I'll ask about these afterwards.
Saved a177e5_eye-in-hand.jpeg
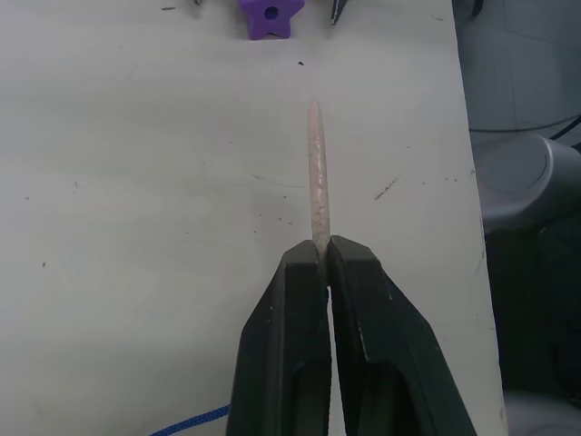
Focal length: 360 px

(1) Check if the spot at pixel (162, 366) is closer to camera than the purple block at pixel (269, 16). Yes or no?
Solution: Yes
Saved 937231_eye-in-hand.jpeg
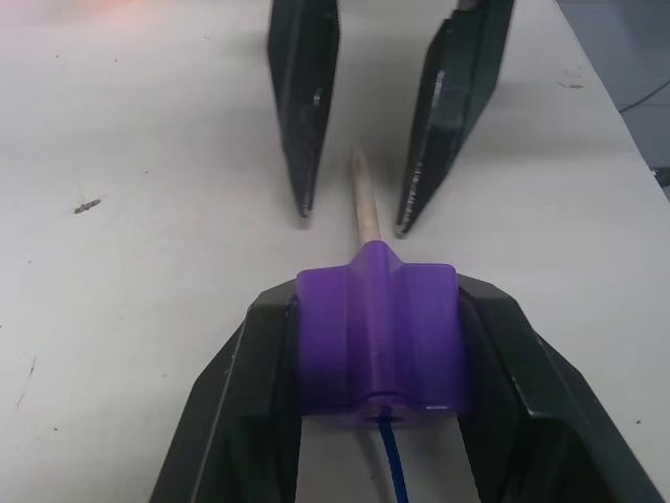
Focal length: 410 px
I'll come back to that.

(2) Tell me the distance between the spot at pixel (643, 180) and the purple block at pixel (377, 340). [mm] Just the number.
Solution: 102
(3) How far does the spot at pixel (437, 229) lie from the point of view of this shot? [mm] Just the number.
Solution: 111
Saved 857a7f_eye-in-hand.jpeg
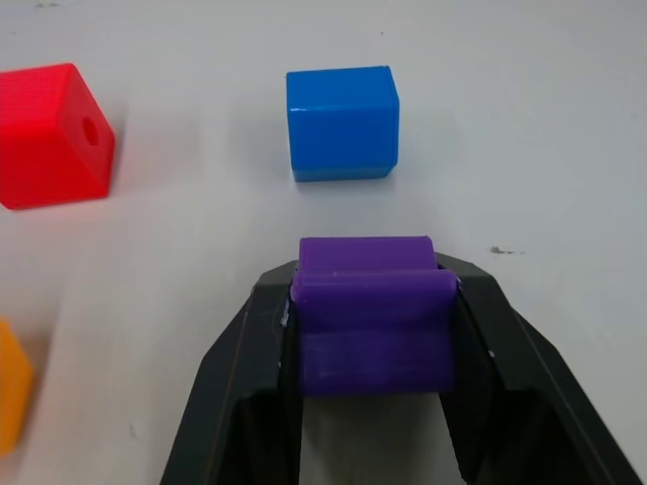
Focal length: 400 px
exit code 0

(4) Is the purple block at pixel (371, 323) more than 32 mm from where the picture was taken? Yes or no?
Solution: Yes
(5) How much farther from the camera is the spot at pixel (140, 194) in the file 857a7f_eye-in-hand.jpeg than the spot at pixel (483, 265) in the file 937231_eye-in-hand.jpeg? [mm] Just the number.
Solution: 24
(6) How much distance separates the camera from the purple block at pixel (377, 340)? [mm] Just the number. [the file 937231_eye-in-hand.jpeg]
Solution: 70
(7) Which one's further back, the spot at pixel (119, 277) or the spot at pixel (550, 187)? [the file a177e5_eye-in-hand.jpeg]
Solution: spot at pixel (550, 187)
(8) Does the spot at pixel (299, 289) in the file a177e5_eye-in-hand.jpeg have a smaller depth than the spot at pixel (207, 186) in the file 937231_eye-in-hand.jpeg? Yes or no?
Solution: Yes
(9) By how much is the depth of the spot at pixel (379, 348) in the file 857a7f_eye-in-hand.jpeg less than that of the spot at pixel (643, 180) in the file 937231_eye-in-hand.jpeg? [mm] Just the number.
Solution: 46
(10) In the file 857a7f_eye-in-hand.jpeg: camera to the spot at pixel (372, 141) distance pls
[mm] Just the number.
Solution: 116
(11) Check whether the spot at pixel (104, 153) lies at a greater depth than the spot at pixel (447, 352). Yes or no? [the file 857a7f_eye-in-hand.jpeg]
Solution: Yes
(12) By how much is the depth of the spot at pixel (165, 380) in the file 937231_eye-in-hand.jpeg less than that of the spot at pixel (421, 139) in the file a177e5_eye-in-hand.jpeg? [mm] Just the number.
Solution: 76
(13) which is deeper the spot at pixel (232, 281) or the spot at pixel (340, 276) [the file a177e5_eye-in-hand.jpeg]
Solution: spot at pixel (232, 281)
